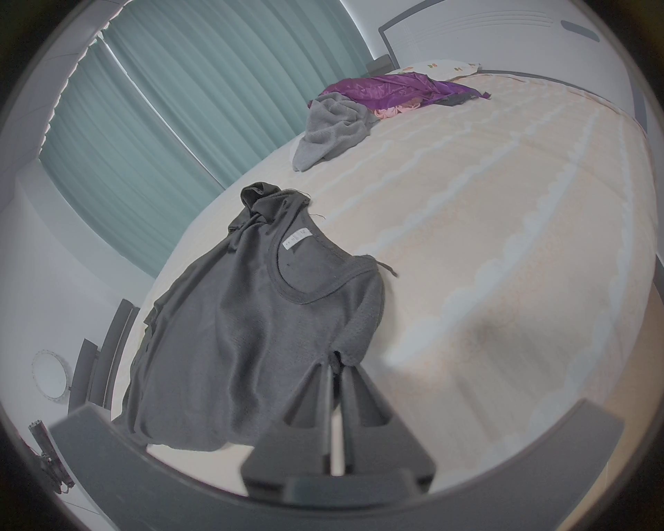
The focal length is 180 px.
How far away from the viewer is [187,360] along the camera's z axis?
16.1 cm

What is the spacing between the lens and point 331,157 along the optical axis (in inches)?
12.67

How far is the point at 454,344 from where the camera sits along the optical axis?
0.256 ft

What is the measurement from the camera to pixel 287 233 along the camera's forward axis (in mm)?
212

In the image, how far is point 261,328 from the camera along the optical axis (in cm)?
13.5

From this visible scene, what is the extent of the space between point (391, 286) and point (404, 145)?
0.229m

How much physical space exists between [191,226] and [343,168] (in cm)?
125.6

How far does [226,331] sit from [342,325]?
9.7cm

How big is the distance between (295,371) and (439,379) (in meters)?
0.083

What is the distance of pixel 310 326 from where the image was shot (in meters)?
0.119

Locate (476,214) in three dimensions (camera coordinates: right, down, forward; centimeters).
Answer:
(11.1, -3.9, 11.1)

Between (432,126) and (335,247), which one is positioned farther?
(432,126)

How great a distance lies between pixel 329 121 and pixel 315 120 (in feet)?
0.100

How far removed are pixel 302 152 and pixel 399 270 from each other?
1.163 feet

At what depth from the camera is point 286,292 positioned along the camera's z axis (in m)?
0.147

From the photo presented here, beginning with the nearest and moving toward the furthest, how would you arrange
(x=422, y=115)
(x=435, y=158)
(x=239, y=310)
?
(x=239, y=310)
(x=435, y=158)
(x=422, y=115)

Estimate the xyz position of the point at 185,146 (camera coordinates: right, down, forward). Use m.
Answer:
(-1.201, -0.980, 1.033)

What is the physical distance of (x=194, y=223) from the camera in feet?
3.308

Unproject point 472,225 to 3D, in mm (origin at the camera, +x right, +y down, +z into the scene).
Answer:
(103, -29, 109)

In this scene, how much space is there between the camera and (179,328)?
214 mm

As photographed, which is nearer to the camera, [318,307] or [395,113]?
[318,307]

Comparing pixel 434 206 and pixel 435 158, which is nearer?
pixel 434 206

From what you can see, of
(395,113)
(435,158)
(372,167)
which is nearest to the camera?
(435,158)
